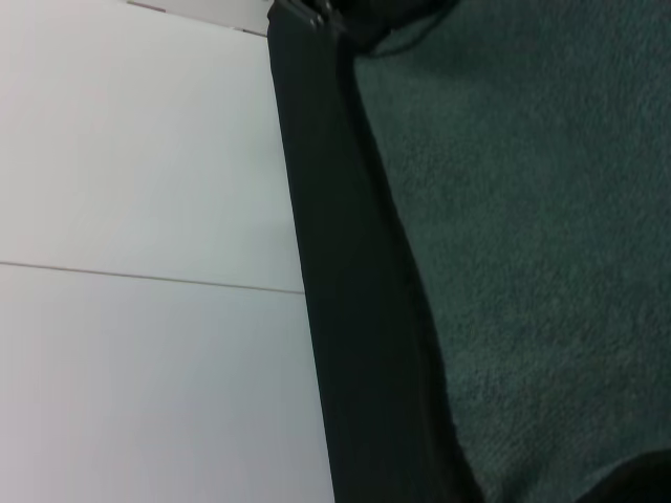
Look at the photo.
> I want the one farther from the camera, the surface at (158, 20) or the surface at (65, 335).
surface at (158, 20)
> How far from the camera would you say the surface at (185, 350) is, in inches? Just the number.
16.6
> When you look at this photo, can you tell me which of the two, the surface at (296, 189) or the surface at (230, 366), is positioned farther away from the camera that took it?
surface at (296, 189)
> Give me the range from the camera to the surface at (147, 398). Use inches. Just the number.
15.6
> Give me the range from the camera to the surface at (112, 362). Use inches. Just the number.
15.8
